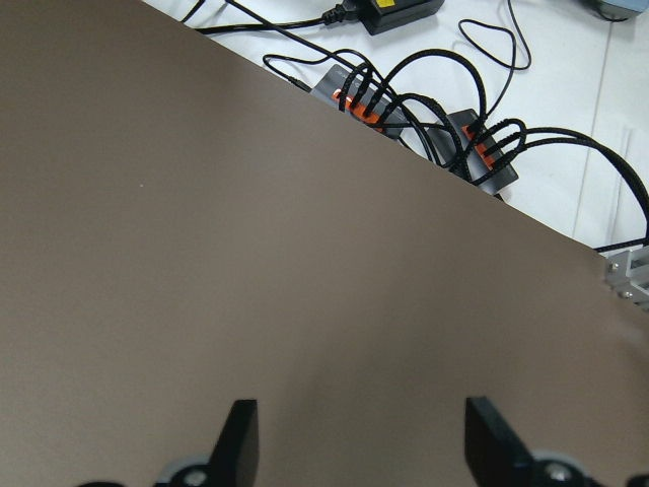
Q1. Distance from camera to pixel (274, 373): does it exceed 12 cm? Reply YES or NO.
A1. YES

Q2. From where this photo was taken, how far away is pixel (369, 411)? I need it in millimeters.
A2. 307 mm

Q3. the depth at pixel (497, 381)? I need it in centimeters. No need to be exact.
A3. 34 cm

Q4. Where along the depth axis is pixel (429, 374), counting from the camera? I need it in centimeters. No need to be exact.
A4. 33 cm

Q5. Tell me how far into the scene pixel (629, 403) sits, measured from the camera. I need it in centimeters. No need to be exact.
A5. 37 cm

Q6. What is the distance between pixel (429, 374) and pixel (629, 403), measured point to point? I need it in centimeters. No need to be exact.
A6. 17 cm

